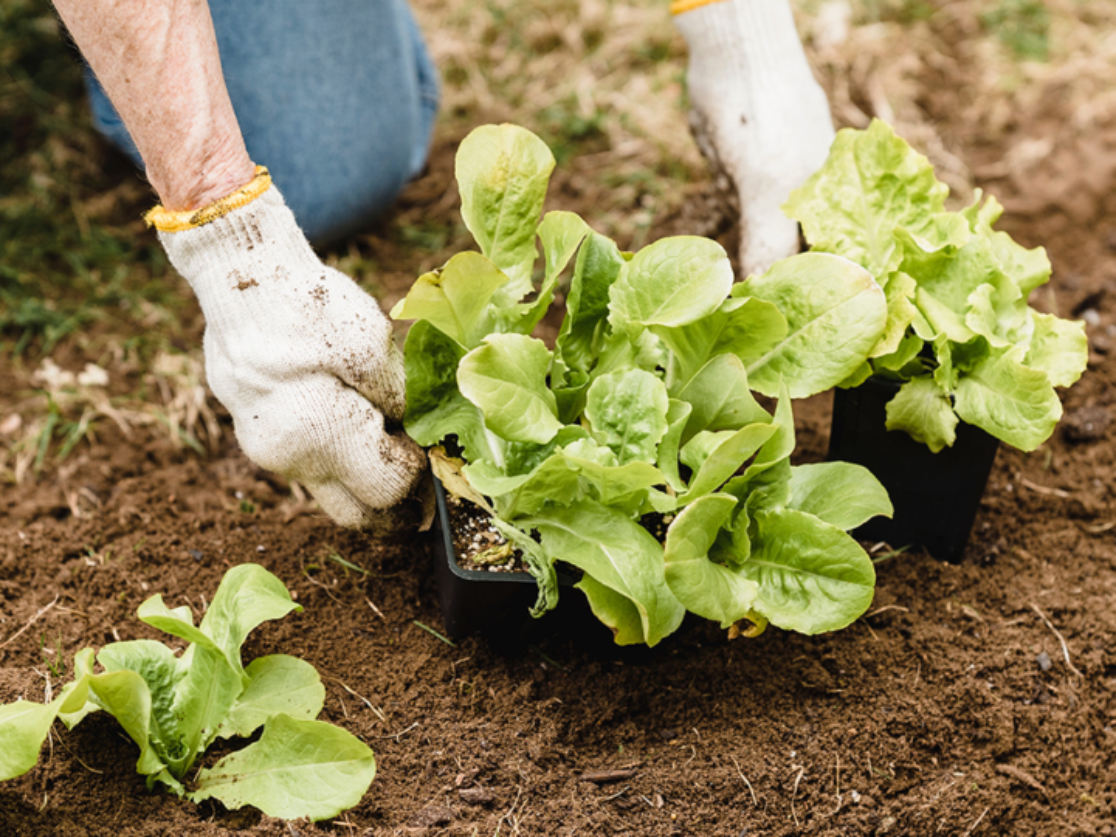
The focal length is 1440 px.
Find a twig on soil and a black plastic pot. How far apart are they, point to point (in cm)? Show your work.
Twig on soil: at (1060, 639), depth ≈ 69.3 cm
Black plastic pot: at (913, 473), depth ≈ 70.3 cm
Offset across the image ≈ 10.5 cm
Depth offset = 70.3 − 69.3 = 1.0 cm
Total distance = √(offset across the image² + depth offset²) = √(10.5² + 1.0²) = 10.5 cm
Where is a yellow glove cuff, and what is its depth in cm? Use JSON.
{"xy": [211, 210], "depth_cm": 64.9}
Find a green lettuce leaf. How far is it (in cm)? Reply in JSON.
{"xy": [292, 771], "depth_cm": 59.4}
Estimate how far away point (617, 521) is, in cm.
61.3
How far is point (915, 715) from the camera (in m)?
0.66
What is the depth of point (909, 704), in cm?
66.2
